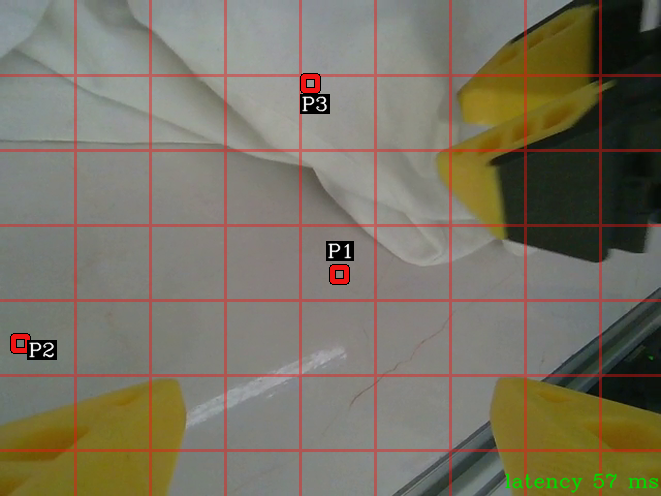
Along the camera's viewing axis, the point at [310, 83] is 6 in out.
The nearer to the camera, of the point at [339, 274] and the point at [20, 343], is the point at [20, 343].
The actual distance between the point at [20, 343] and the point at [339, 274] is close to 5 in.
